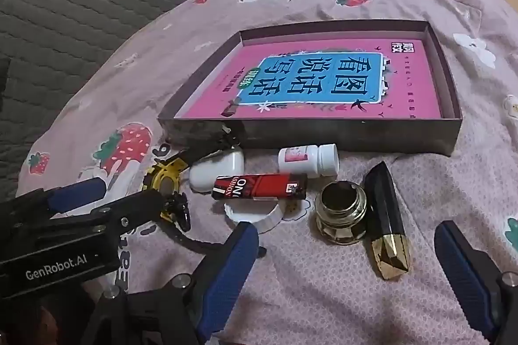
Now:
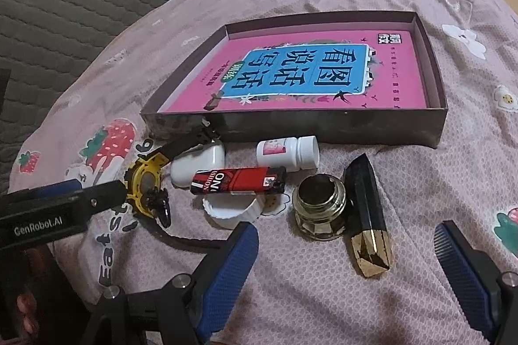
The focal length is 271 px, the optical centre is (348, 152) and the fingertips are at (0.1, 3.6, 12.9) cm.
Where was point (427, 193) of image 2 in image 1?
[442, 199]
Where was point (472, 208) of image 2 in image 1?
[485, 213]
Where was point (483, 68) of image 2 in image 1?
[493, 77]
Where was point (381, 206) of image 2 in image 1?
[400, 212]
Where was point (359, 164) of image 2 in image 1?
[378, 171]
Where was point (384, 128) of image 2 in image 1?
[400, 136]
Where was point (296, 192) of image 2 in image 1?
[319, 198]
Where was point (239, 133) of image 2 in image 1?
[258, 140]
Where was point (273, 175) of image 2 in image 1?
[295, 181]
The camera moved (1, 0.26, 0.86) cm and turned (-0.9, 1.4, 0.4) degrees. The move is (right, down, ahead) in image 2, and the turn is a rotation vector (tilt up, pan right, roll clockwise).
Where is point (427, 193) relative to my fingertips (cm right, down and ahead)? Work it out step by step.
Match in image 1: (442, 199)
Lens distortion: small
Without the rotation = (442, 199) rotated by (0.9, -1.4, -0.4) degrees = (435, 194)
Parallax in x = 435 - 427 = 8 px, too small to triangulate
Depth by eye ~ 18.6 cm
Right of the camera ~ 5.6 cm
Down from the camera ~ 2.9 cm
From the fingertips = (right, down, depth) - fingertips = (5.6, 2.9, 18.6) - (0.1, 3.6, 12.9) = (5.5, -0.7, 5.7) cm
If I closed now, would that point be between the fingertips? no
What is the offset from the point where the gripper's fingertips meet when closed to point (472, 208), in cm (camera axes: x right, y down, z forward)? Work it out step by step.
Match in image 1: (485, 213)
Lens distortion: too large to triangulate
Depth by eye ~ 17.5 cm
Right of the camera ~ 8.9 cm
Down from the camera ~ 4.0 cm
From the fingertips = (right, down, depth) - fingertips = (8.9, 4.0, 17.5) - (0.1, 3.6, 12.9) = (8.8, 0.4, 4.6) cm
If I closed now, would that point be between the fingertips? no
